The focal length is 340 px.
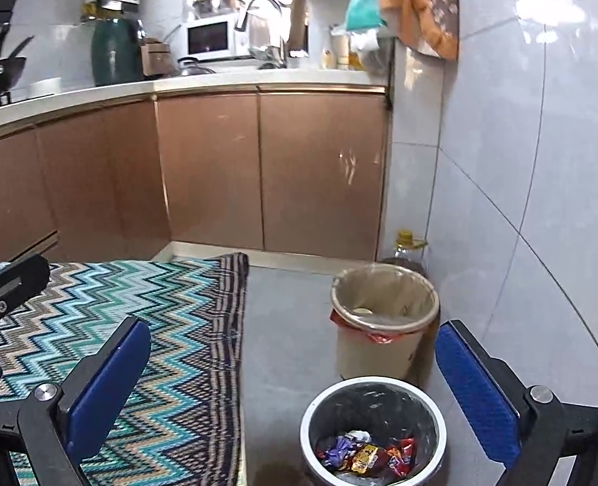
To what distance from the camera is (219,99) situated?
114.5cm

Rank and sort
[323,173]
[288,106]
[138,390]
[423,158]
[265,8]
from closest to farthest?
[138,390]
[423,158]
[288,106]
[323,173]
[265,8]

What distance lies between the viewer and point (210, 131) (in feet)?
3.970

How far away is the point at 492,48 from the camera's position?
43.8 centimetres

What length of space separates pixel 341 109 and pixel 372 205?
373 mm

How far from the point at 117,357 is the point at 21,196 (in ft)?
2.927

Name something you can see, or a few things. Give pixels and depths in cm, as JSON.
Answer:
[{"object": "taller beige bin", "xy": [384, 320], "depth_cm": 73.5}, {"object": "small metal-rimmed bin", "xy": [372, 440], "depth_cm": 61.1}, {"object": "oil bottle", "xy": [407, 249], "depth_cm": 95.3}]

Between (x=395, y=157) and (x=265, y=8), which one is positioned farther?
(x=265, y=8)

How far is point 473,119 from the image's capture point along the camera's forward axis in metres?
0.579

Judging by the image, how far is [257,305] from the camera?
1220mm

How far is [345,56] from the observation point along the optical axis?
143.8 cm

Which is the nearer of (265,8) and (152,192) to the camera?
(152,192)

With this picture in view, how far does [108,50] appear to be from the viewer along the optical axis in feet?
3.619

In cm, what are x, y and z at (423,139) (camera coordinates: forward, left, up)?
(91.0, -36.8, 30.0)

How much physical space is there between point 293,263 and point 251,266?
190 mm

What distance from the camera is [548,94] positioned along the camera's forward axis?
287mm

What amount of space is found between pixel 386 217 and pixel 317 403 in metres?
0.666

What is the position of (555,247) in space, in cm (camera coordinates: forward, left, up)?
(29.2, -28.2, -1.0)
